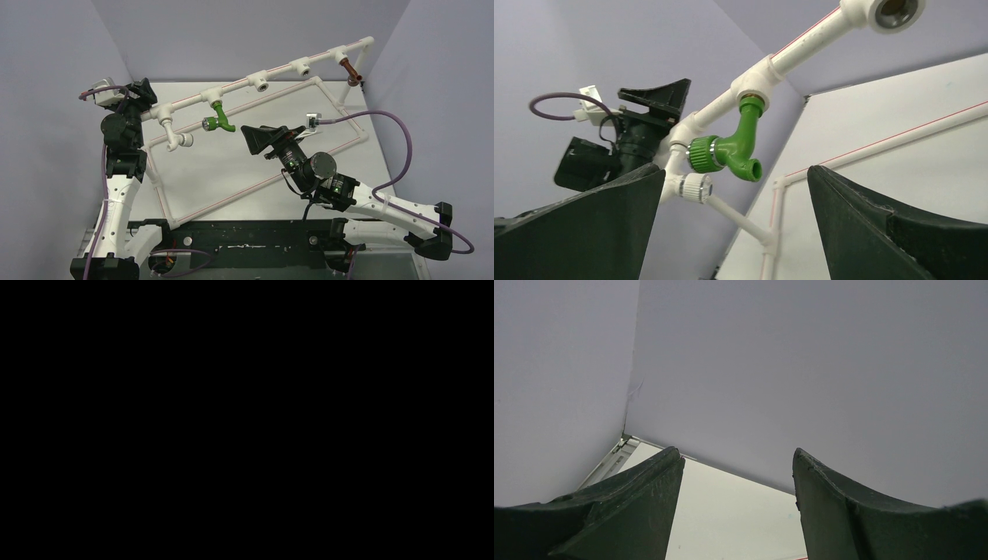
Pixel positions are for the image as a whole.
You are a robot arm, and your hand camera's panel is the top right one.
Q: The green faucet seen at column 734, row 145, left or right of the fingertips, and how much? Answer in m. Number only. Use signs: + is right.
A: -0.002
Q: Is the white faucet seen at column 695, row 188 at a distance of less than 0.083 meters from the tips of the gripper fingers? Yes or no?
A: no
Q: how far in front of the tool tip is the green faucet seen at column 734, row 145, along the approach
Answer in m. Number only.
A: 0.064
